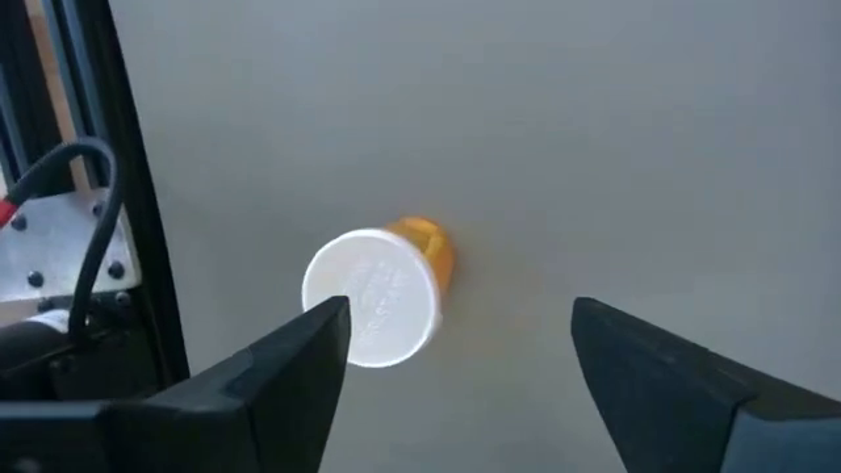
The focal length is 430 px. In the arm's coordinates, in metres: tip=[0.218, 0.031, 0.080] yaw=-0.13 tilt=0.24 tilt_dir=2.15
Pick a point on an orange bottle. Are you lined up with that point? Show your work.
Orange bottle: pixel (381, 292)
Where the gripper would land: (476, 251)
Error right in the image ≈ -0.028 m
Error up in the image ≈ -0.003 m
Image right, in the arm's axes = (cos(yaw), sin(yaw)) = (cos(-0.13), sin(-0.13)) = (0.992, -0.130)
Image up, in the arm's axes = (-sin(yaw), cos(yaw)) = (0.130, 0.992)
Move = error right × image right + error up × image up = -0.028 × (0.992, -0.130) + (-0.003) × (0.130, 0.992) = (-0.028, 0.001) m
Goal = tip + move = (0.218, 0.031) + (-0.028, 0.001) = (0.190, 0.032) m
Distance to move = √((-0.028)² + 0.001²) = 0.028 m
Lined up (within 0.02 m)? 0.028 ≥ 0.02, so no
